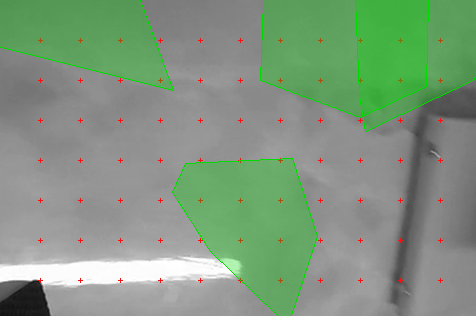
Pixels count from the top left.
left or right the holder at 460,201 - Right
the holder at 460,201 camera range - 234 mm
